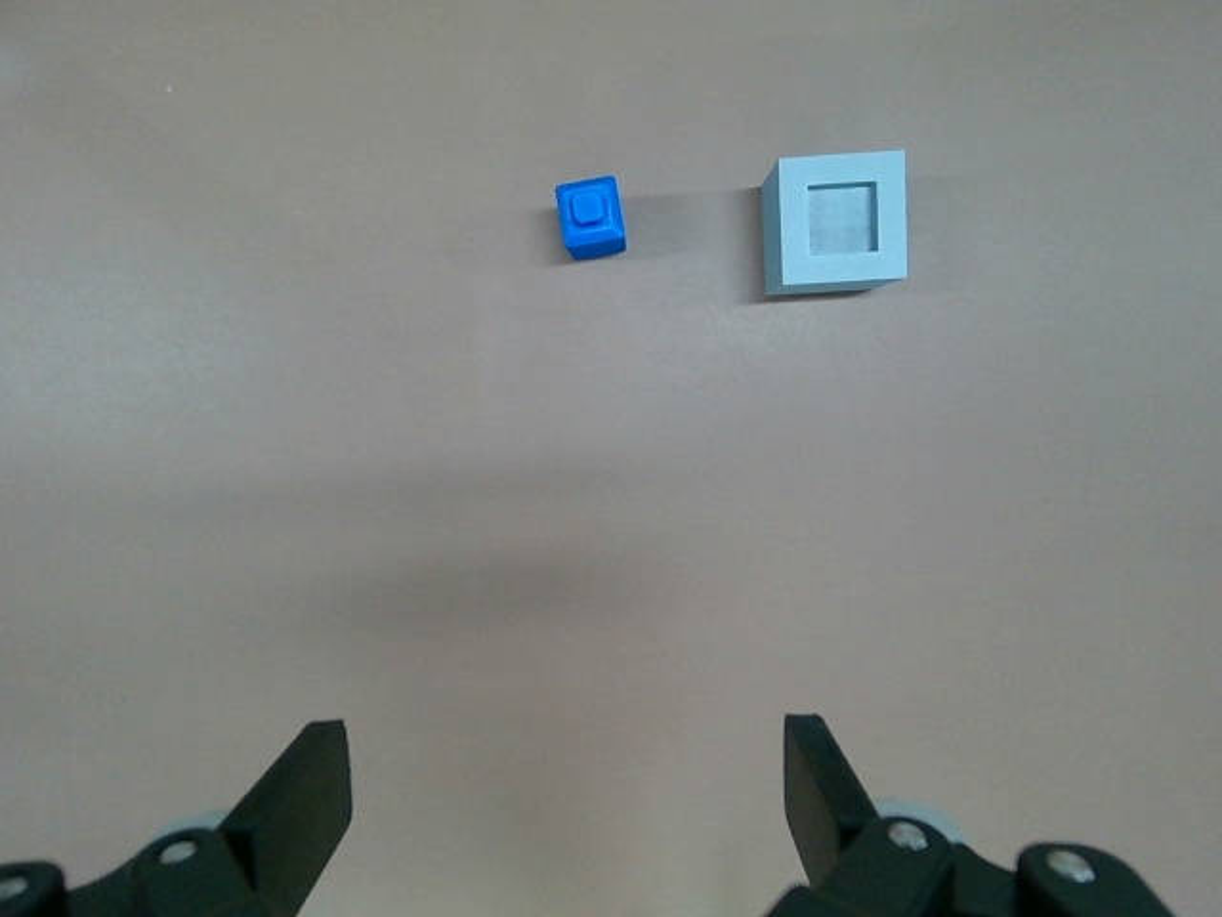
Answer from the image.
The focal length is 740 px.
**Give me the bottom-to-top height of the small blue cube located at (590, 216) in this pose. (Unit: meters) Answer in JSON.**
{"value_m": 0.070}

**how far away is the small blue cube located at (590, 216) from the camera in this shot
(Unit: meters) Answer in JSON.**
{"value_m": 0.535}

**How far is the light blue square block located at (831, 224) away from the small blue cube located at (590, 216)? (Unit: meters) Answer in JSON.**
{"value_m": 0.176}

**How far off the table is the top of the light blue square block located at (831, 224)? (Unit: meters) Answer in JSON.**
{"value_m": 0.072}

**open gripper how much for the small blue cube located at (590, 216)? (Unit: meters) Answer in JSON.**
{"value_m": 0.046}

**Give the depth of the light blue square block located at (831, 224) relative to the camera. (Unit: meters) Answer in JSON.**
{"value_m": 0.536}

